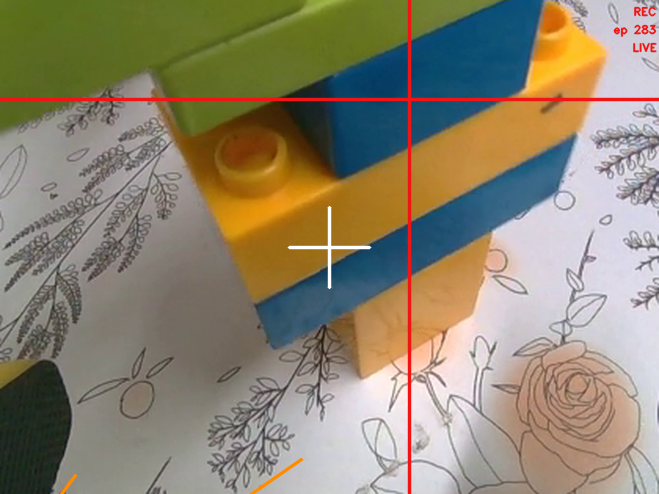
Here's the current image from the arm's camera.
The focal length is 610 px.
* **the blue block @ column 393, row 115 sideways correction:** right 0.003 m
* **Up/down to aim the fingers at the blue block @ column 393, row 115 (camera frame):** up
